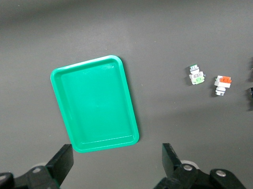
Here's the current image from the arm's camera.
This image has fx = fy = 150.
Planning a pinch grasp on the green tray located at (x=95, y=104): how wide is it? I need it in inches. 10.4
